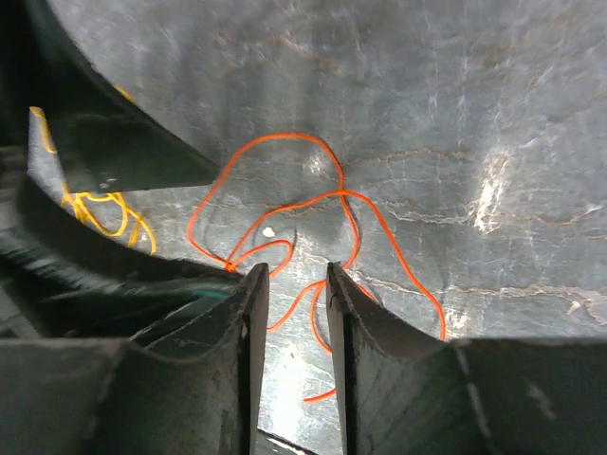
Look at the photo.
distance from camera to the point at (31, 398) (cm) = 3.1
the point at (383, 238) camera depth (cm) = 19.4
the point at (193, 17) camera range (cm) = 20.1
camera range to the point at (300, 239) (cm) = 21.2
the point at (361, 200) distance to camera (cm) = 19.3
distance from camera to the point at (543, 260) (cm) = 16.8
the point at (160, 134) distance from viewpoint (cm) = 17.9
